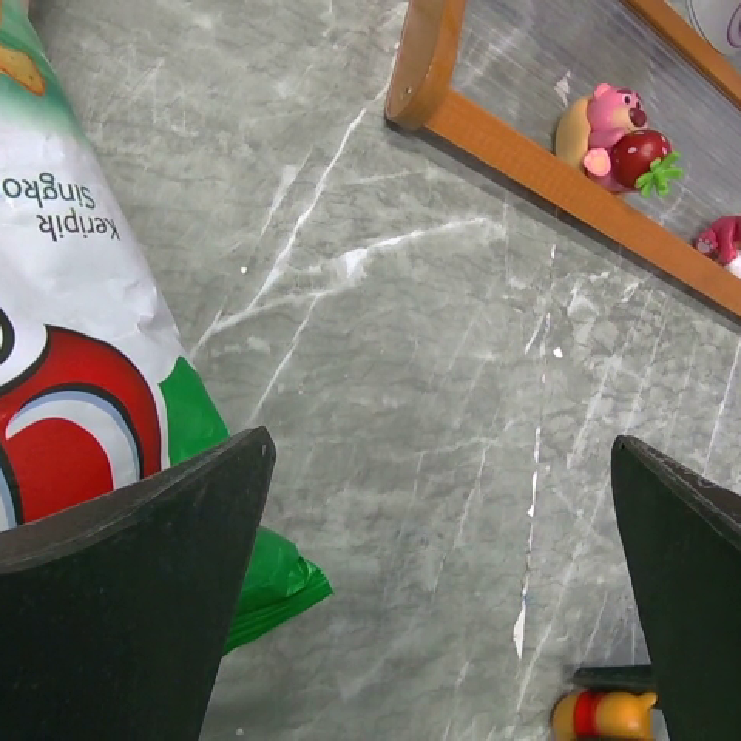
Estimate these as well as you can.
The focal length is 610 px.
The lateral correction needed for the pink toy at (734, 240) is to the right.
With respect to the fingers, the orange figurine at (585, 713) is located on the right.
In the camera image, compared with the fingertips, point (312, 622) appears lower.
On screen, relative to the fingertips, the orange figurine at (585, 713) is lower.
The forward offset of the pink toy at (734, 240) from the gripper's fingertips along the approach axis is 23.8 cm.
